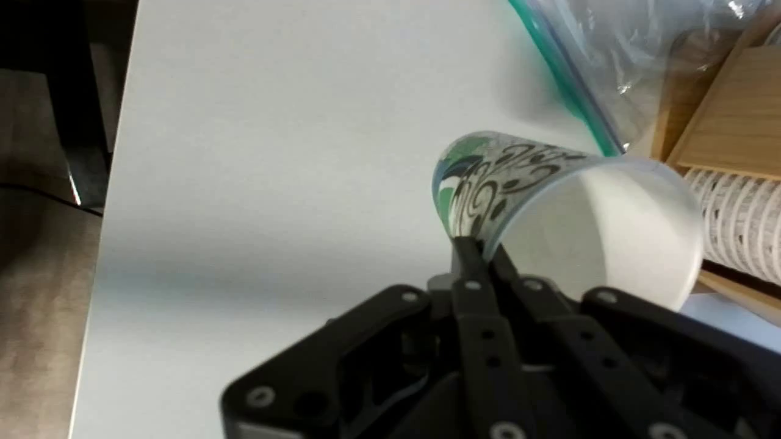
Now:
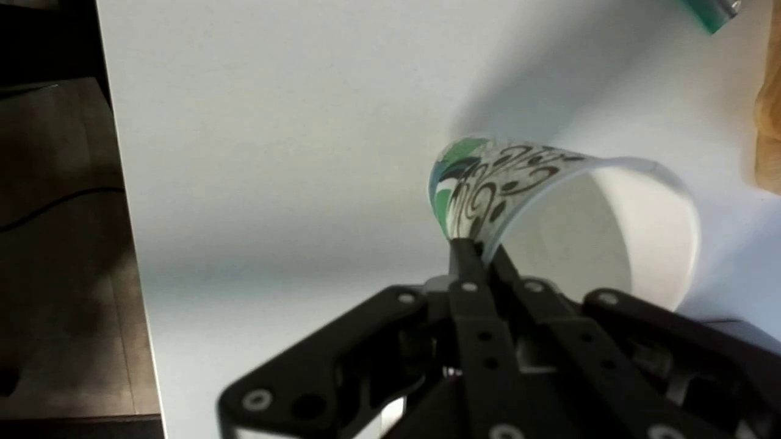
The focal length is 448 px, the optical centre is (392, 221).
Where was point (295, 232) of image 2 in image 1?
[257, 251]
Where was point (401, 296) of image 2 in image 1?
on the gripper
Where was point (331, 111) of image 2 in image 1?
[314, 153]
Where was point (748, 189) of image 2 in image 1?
hidden
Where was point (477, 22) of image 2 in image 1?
[442, 111]
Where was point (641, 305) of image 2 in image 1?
on the gripper
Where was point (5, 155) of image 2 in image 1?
out of view
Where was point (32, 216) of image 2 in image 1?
out of view
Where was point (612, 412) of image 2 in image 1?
on the gripper
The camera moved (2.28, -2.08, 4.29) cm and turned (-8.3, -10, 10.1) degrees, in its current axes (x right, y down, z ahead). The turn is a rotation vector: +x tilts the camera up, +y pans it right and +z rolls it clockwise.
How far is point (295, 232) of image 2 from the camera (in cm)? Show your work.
In image 1: (257, 251)
Lens distortion: small
With the camera's turn undone = (257, 251) rotated by (8.3, 10, -10.1) degrees = (340, 202)
Parallax in x = 340 - 295 = 45 px
Pixels from centre = 340 - 392 = -52 px
Depth = (focal length · move right - pixels from centre · move ahead) / parallax = (448 · 2.28 - (-52) · 4.29) / 45 = (1021.44 - (-223.08)) / 45 = 1244.52 / 45 = 27.7 cm
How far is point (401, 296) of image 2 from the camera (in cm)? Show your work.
In image 1: it moves with the camera, so can't triangulate
Estimated depth ≈ 11.9 cm
